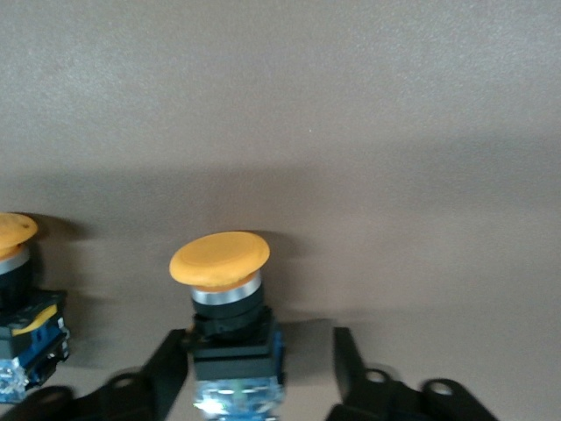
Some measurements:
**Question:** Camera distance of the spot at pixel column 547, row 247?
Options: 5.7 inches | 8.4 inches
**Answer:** 5.7 inches

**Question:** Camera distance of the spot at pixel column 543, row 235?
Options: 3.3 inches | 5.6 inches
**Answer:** 5.6 inches

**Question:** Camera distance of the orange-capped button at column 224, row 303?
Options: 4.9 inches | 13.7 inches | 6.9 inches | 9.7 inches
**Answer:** 4.9 inches

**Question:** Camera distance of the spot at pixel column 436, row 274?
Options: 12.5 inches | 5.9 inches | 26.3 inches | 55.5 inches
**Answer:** 5.9 inches

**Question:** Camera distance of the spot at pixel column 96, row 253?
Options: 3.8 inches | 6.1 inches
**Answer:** 6.1 inches

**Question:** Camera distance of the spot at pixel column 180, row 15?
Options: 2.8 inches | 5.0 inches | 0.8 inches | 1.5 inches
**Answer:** 5.0 inches

